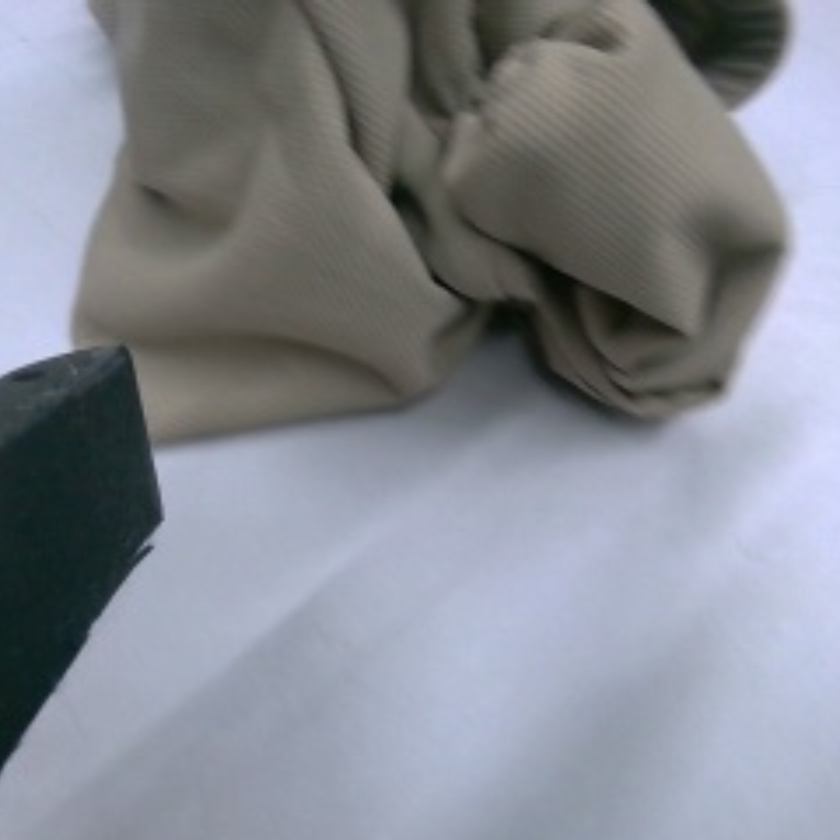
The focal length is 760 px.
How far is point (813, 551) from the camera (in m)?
0.136
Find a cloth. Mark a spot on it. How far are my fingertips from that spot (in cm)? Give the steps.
Where the fingertips would meet: pixel (527, 387), depth ≈ 10.8 cm
Cloth: pixel (407, 166), depth ≈ 12.7 cm
Ahead = object depth - fingertip depth = 12.7 - 10.8 = 1.9 cm
Right of the fingertips ≈ -1.9 cm
Down from the fingertips ≈ -3.8 cm
Total distance = √(ahead² + right² + down²) = √(1.9² + (-1.9)² + (-3.8)²) = 4.7 cm
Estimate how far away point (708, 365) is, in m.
0.138
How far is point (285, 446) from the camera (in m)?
0.133
